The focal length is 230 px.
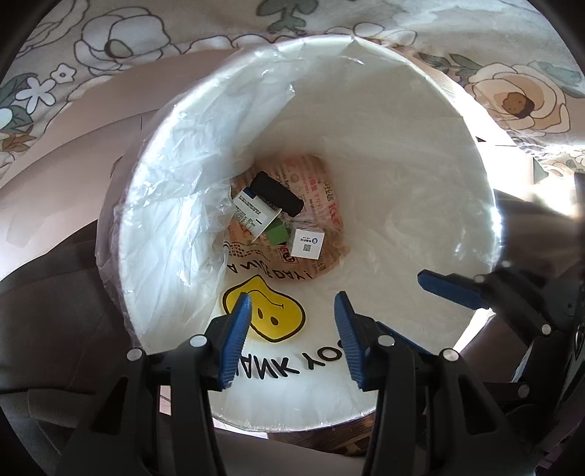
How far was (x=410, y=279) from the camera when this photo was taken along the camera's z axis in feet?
0.717

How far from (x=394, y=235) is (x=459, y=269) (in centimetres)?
9.7

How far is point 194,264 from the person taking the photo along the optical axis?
0.154 metres

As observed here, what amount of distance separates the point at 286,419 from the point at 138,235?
164mm

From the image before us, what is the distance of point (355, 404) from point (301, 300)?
6.21 inches

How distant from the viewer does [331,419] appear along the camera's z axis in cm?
14.1

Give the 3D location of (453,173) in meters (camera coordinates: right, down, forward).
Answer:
(0.113, -0.050, 0.124)

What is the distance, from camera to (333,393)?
0.165 m

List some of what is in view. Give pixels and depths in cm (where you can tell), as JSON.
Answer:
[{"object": "white bin", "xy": [456, 154], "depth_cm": 11.2}, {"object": "clear plastic bag", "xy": [175, 175]}, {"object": "printed code", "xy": [307, 243], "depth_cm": 33.1}, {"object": "small green box", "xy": [280, 234], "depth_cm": 34.3}]

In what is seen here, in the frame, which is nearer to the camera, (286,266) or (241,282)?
(241,282)

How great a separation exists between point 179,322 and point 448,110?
0.206 meters

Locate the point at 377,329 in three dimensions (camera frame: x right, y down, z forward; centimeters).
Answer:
(3.5, 3.7, 8.6)

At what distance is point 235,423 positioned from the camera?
0.112 m

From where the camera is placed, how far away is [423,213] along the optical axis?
0.180 m

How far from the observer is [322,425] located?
13.5cm

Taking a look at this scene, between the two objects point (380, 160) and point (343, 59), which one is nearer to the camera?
point (343, 59)

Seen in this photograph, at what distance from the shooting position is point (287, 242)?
0.348m

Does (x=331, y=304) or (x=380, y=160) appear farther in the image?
(x=331, y=304)
